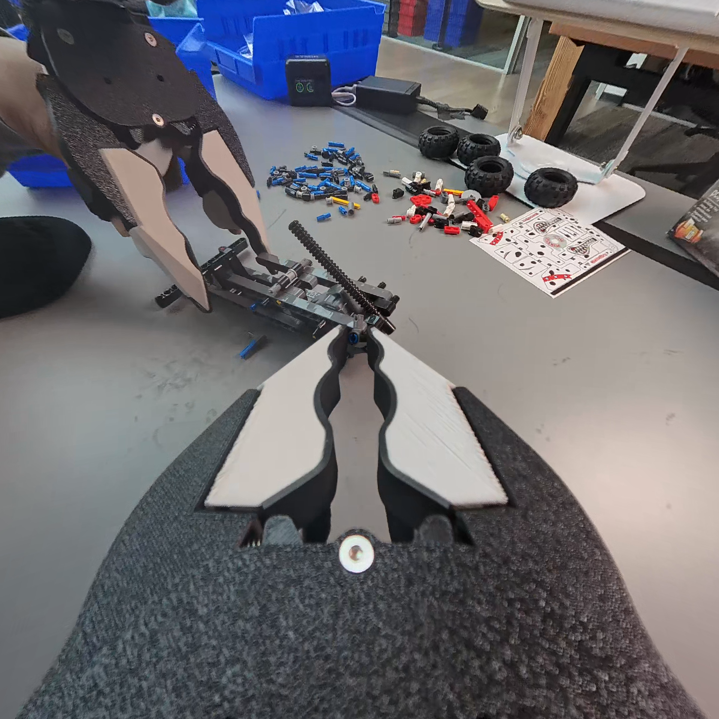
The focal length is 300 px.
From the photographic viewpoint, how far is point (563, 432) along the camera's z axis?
0.20 meters

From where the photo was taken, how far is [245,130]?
0.47 m

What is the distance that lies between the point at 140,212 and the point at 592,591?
0.25 meters

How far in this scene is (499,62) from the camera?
10.765ft

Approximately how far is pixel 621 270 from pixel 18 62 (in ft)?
1.57

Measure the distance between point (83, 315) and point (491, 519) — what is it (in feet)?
1.07

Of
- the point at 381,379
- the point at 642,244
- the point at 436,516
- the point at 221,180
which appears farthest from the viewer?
the point at 642,244

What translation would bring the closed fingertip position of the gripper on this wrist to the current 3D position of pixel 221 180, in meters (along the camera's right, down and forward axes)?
(-0.099, -0.113, 0.062)

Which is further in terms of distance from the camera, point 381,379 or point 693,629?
point 693,629

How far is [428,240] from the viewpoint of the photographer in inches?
12.74

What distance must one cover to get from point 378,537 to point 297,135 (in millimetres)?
548

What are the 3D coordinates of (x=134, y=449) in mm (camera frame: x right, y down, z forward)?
(-142, 57, 191)

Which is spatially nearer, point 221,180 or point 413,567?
point 413,567

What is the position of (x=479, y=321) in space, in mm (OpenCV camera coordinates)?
(104, -32, 260)

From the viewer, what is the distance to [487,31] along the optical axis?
3.66 metres

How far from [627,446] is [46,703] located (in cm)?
27.2

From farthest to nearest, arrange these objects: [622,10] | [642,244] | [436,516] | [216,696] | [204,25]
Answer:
[204,25] > [642,244] > [622,10] > [436,516] > [216,696]

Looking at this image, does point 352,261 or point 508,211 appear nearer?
point 352,261

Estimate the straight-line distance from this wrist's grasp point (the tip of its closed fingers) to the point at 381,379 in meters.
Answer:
0.06

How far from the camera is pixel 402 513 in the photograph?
0.07 m

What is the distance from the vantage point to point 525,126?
212.5 cm

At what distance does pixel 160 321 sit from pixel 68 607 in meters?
0.19

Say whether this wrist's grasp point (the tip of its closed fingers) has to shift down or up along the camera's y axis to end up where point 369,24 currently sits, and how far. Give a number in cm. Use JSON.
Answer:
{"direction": "up", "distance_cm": 61.3}

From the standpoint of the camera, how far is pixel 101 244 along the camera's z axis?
30.5 centimetres

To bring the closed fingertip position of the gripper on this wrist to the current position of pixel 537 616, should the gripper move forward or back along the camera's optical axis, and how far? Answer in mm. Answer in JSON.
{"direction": "back", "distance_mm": 108}

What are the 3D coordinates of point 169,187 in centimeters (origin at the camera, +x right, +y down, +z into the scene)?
(-15.3, -13.8, 24.3)

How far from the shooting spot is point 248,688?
0.04 meters
